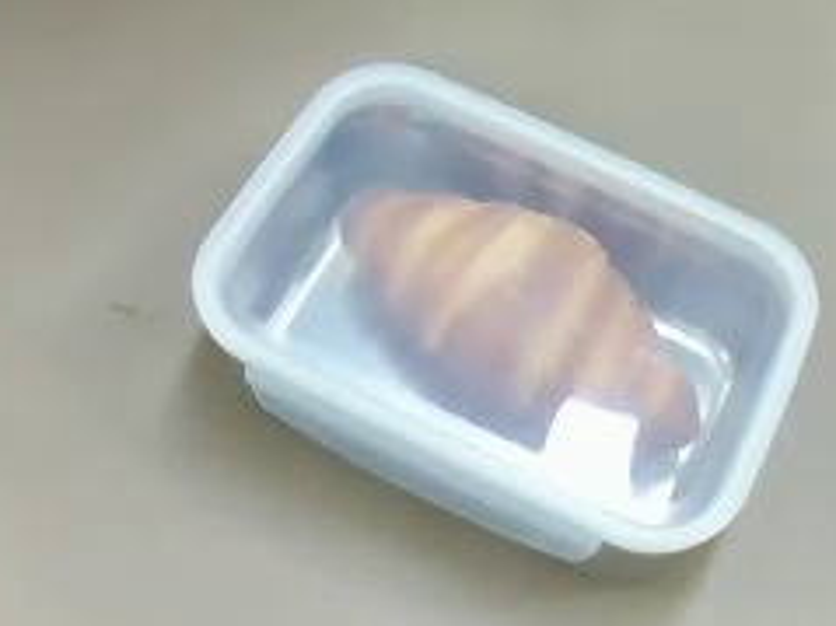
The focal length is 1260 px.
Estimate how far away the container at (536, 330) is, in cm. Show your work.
Real size ≈ 20.6 cm
Edges: (238, 193), (767, 442)
Size in pixels = √((767 − 238)² + (442 − 193)²) = 585 px
Depth = focal length × real size ÷ size in pixels = 1260 × 20.6 ÷ 585 = 44.4 cm
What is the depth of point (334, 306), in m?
0.47
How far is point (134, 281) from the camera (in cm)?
46.7
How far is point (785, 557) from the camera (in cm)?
45.0
